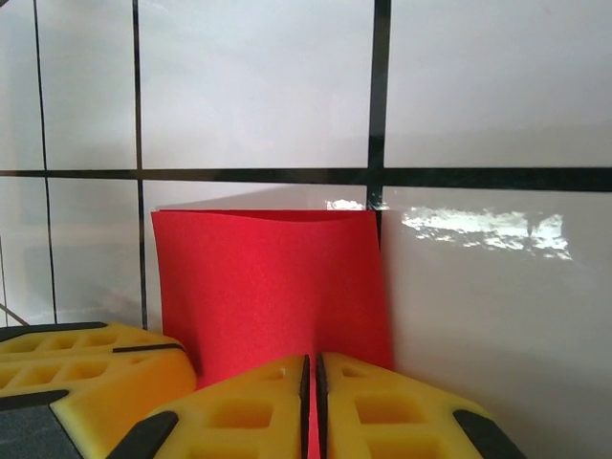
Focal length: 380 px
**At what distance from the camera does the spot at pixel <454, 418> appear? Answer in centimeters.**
6.0

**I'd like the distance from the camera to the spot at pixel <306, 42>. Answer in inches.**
3.6

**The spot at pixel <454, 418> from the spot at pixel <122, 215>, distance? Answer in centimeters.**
14.1

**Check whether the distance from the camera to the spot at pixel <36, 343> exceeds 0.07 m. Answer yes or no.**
yes

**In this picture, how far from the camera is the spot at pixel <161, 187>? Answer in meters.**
0.135

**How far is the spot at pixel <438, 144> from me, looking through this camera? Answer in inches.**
2.9

